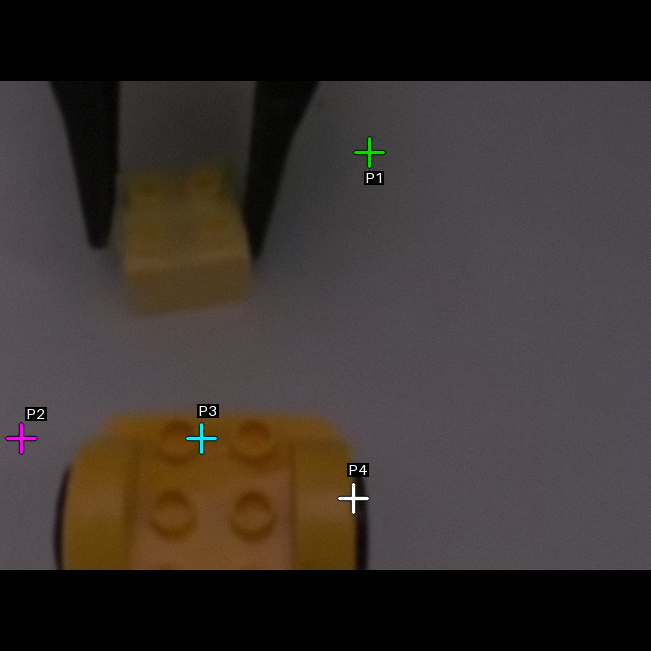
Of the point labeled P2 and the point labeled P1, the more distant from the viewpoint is the point labeled P1.
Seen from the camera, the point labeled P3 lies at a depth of 0.164m.
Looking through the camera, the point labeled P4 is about 0.149m away.
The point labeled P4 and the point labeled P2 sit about 0.087m from each other.
